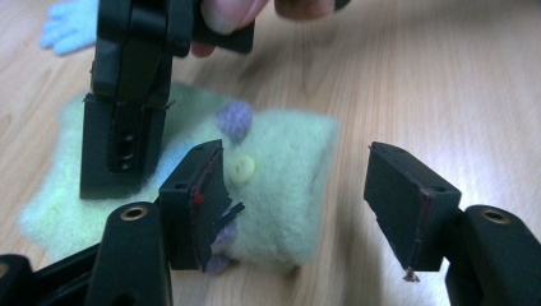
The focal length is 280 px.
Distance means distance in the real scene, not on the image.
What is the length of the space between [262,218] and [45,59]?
0.264m

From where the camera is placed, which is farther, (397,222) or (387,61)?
(387,61)

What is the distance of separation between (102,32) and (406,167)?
3.41 inches

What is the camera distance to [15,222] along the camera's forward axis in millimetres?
150

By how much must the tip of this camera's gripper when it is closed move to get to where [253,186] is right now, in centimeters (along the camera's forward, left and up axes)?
(-1.7, 1.6, -0.5)

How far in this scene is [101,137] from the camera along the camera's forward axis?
0.290 ft

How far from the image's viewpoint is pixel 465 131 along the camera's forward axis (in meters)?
0.129

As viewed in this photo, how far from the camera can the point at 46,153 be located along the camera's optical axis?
0.176 m

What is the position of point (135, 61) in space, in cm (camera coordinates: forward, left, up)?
(7.4, 3.6, 2.4)

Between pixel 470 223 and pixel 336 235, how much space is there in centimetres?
6.0

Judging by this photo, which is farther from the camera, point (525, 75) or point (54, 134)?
point (54, 134)

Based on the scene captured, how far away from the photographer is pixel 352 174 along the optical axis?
12.8 cm

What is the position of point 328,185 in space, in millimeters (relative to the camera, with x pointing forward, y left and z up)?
(128, -27, -15)

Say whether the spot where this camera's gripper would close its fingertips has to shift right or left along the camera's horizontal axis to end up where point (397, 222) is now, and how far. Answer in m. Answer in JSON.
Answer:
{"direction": "right", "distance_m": 0.025}

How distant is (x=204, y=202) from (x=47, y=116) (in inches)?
7.58

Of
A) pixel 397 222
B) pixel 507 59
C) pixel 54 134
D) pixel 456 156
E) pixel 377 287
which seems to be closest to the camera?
pixel 397 222

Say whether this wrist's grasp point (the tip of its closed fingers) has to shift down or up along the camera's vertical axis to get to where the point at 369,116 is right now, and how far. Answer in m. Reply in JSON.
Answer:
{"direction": "up", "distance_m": 0.025}

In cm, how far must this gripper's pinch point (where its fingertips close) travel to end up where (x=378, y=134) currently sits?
5.3

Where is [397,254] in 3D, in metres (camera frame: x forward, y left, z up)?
(0.078, -0.036, -0.029)

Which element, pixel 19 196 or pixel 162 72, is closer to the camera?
pixel 162 72

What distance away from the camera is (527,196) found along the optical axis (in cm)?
10.9

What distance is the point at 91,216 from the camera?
94mm

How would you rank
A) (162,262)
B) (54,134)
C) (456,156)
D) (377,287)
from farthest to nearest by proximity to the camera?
(54,134), (456,156), (377,287), (162,262)

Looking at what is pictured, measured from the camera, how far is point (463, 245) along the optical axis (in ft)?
0.202

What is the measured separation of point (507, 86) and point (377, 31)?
0.079 meters

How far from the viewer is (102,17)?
6.5cm

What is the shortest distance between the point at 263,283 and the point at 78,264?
2.73 inches
